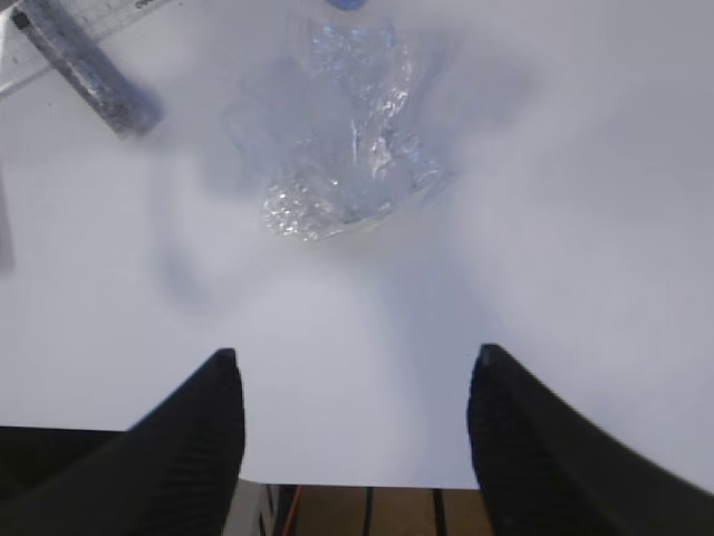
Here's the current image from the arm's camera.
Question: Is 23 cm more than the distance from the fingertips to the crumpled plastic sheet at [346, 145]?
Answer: yep

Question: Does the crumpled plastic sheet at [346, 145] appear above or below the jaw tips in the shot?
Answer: above

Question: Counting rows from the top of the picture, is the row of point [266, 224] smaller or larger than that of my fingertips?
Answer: smaller

